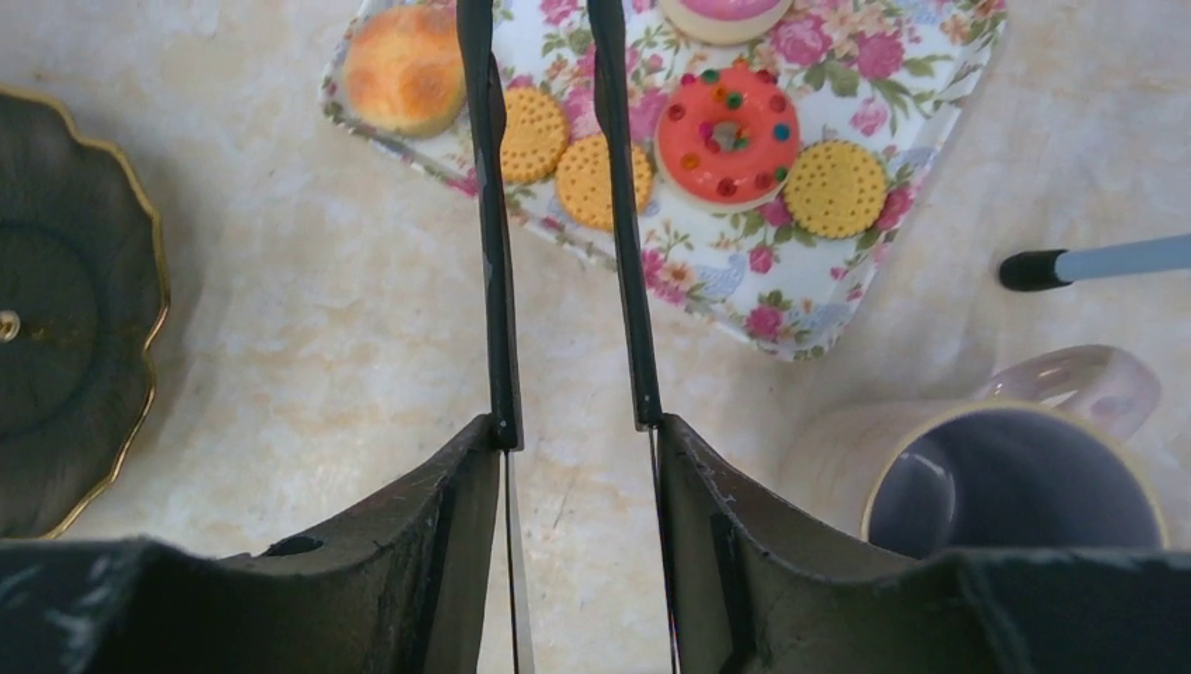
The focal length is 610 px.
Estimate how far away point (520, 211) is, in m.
0.312
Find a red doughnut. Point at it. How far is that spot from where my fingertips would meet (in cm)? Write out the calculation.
Where the fingertips would meet: pixel (579, 425), depth ≈ 14.9 cm
Red doughnut: pixel (729, 179), depth ≈ 27.6 cm
Forward = object depth - fingertip depth = 27.6 - 14.9 = 12.7 cm
Right of the fingertips ≈ 6.5 cm
Down from the fingertips ≈ -9.4 cm
Distance = √(forward² + right² + down²) = √(12.7² + 6.5² + (-9.4)²) = 17.1 cm
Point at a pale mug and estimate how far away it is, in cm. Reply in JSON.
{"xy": [995, 469], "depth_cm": 23.7}
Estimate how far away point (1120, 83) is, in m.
0.298
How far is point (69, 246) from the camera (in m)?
0.331
